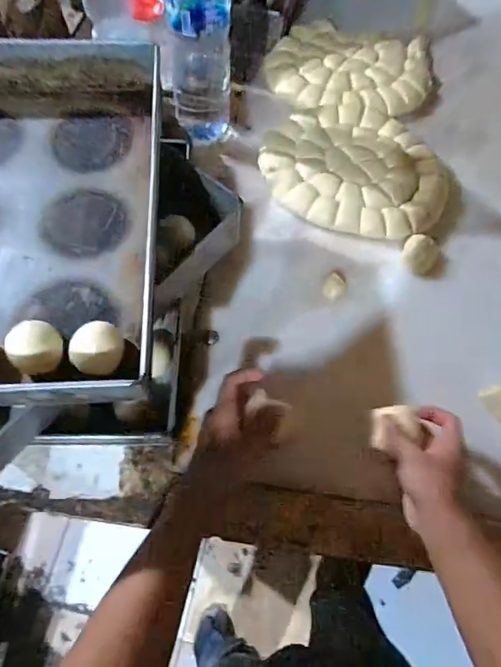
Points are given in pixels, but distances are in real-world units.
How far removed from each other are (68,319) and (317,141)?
1.586ft

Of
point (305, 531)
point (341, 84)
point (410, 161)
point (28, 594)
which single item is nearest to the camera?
point (305, 531)

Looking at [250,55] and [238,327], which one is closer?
[238,327]

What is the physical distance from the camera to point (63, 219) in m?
0.483

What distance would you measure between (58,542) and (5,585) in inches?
6.27

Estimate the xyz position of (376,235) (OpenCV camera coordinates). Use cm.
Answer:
(18.0, -14.1, 65.5)

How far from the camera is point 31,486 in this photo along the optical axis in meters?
0.508

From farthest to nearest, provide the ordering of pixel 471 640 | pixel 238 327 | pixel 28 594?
1. pixel 28 594
2. pixel 238 327
3. pixel 471 640

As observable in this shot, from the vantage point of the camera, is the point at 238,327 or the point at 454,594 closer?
the point at 454,594

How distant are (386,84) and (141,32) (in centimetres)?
40.3

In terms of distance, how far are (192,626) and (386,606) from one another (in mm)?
574

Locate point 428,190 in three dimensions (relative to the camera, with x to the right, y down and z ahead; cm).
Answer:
(26.2, -21.2, 67.5)

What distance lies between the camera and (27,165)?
0.505 meters

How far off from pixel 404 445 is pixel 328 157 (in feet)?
1.456

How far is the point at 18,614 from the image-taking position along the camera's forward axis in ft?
4.094

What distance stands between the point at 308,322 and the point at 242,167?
0.274 metres

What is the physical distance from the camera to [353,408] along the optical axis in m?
0.579

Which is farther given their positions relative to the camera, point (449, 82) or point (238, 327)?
point (449, 82)

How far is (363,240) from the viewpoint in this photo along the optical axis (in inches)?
25.80

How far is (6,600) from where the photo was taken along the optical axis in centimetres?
124.1

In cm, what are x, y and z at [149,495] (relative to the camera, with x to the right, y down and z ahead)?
(-11.4, 18.2, 51.2)

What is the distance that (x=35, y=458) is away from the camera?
522mm

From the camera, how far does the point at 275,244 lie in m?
0.650
